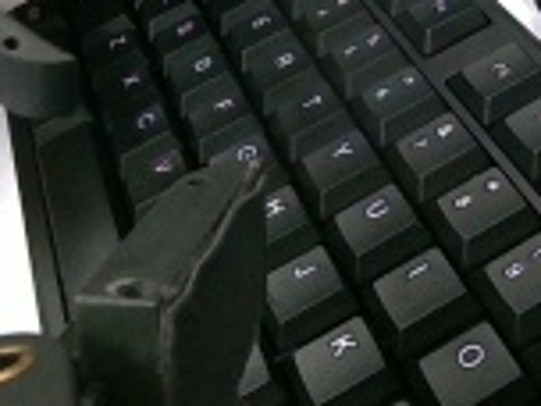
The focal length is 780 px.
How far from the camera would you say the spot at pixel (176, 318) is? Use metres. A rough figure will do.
0.07 m
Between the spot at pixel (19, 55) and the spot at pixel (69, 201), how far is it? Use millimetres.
37 mm
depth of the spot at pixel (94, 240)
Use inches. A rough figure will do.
7 in
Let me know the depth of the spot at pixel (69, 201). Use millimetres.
197 mm
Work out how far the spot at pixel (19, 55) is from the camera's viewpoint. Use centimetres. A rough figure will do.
18 cm
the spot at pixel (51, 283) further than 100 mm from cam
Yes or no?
yes
